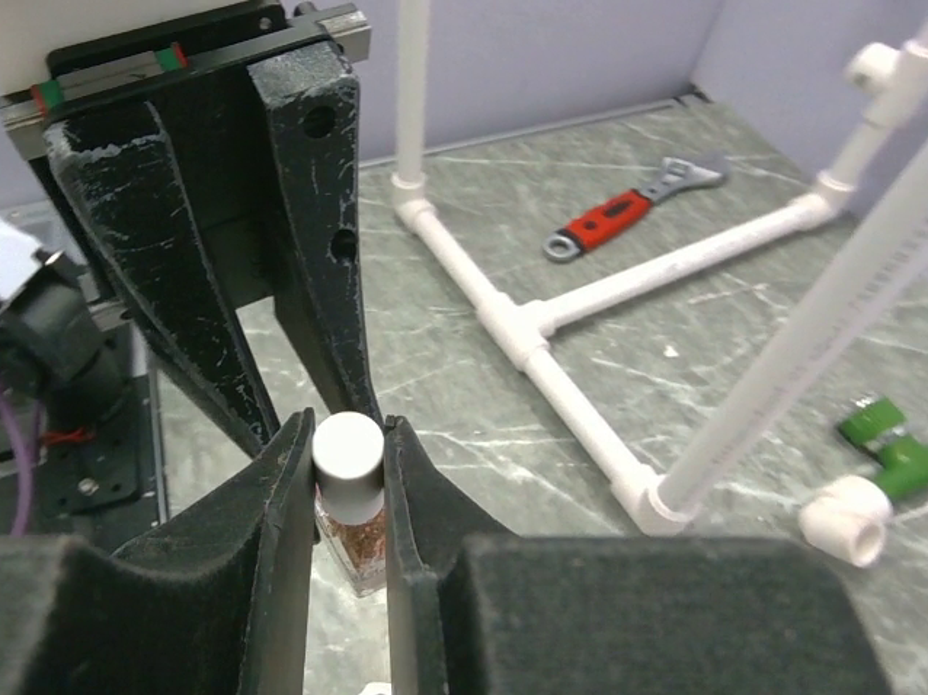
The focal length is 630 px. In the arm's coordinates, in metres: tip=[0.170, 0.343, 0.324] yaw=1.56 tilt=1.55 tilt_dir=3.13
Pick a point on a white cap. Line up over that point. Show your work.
White cap: at (346, 444)
Spot straight below the gripper: (384, 692)
Offset right in the picture ≈ 0.000 m
Offset up in the picture ≈ -0.013 m (as if seen from straight overhead; perspective puts the point's pixel above the landing spot)
Picture right, in the arm's axes = (cos(yaw), sin(yaw)) = (cos(1.56), sin(1.56)) = (0.011, 1.000)
Picture up, in the arm's axes = (-sin(yaw), cos(yaw)) = (-1.000, 0.011)
Move = offset right × picture right + offset up × picture up = 0.000 × (0.011, 1.000) + (-0.013) × (-1.000, 0.011) = (0.013, 0.000) m
Target = tip + move = (0.170, 0.343) + (0.013, 0.000) = (0.183, 0.343) m
Length of the move = √(0.013² + 0.000²) = 0.013 m
Lined up already (within 0.02 m)? 0.013 < 0.02, so yes
